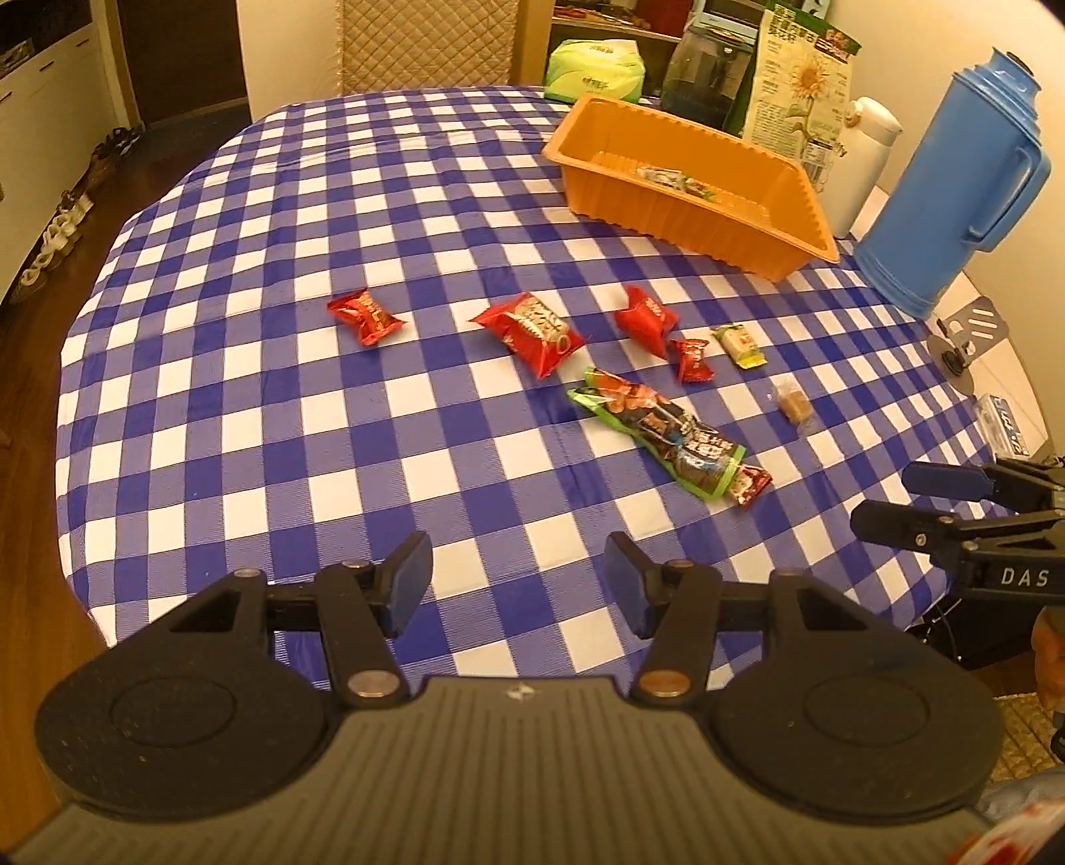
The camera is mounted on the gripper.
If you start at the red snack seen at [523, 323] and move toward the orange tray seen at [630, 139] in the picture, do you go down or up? Up.
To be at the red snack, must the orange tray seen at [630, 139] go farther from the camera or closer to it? Closer.
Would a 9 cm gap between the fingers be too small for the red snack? No.
